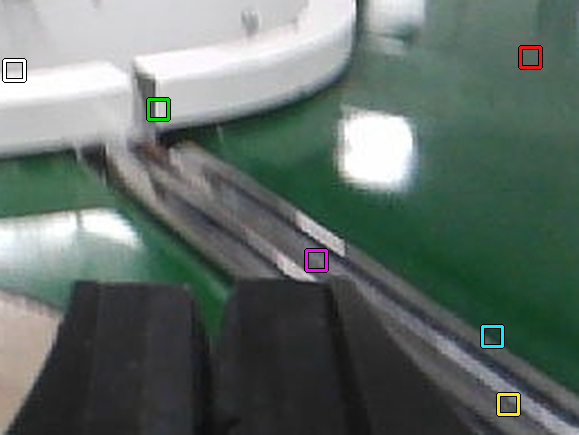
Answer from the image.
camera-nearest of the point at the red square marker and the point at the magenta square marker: The point at the magenta square marker.
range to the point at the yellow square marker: 46 cm.
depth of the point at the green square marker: 68 cm.
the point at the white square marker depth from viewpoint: 113 cm.
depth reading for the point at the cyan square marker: 51 cm.
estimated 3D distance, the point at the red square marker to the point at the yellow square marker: 51 cm.
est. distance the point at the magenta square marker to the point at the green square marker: 17 cm.
